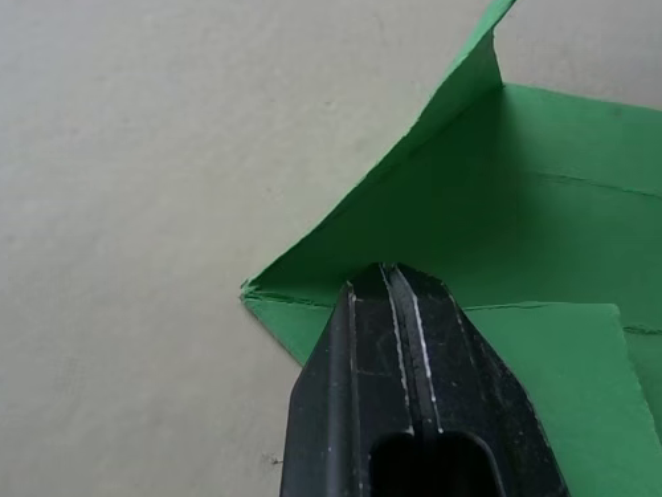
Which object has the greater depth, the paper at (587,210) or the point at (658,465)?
The paper at (587,210)
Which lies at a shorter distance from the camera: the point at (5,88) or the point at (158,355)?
The point at (158,355)
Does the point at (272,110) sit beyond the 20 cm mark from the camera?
No
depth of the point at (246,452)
8.2 cm
